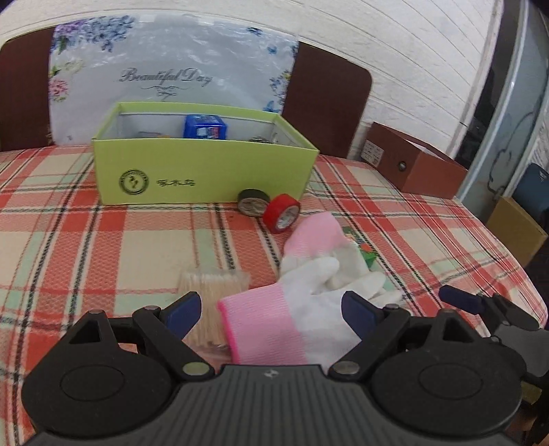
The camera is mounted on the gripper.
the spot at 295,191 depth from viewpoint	35.3 centimeters
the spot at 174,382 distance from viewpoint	5.4 centimeters
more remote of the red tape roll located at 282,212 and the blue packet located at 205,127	the blue packet
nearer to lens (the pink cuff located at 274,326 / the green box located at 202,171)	the pink cuff
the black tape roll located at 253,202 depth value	31.0 centimeters
